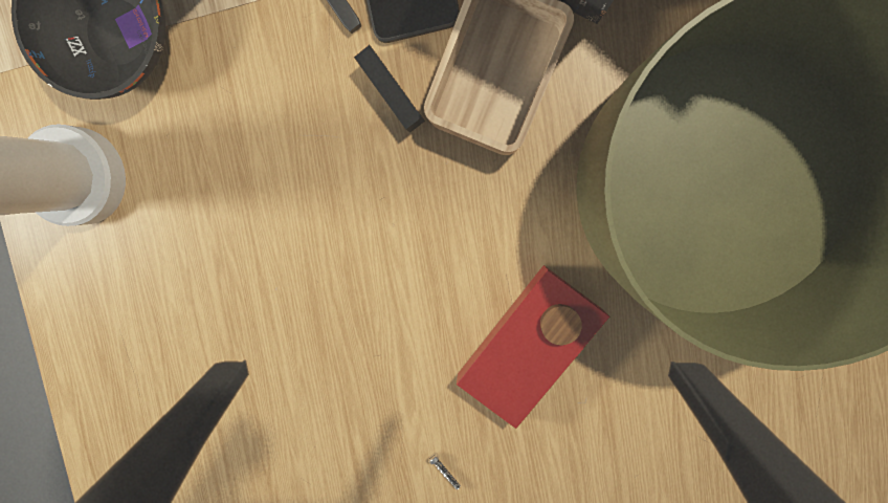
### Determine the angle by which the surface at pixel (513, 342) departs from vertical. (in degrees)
approximately 90°

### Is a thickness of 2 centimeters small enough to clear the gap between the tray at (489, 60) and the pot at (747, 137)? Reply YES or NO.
YES

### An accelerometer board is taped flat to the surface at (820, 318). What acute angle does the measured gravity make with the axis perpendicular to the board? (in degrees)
approximately 88°

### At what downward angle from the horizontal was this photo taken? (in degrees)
approximately 81°

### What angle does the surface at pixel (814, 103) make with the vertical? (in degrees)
approximately 90°

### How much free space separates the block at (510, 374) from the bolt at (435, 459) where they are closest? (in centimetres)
approximately 7 centimeters

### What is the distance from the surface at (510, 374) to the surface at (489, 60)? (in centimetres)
approximately 27 centimeters

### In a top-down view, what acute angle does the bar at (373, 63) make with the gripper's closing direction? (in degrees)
approximately 54°

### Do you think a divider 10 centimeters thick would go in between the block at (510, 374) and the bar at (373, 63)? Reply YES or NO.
YES

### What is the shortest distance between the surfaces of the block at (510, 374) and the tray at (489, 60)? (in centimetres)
approximately 10 centimeters

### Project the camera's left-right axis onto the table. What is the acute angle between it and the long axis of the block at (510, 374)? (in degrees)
approximately 53°

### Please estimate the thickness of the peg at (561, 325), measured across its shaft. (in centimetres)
approximately 3 centimeters

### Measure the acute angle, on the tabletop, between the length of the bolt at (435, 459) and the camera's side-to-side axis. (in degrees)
approximately 51°

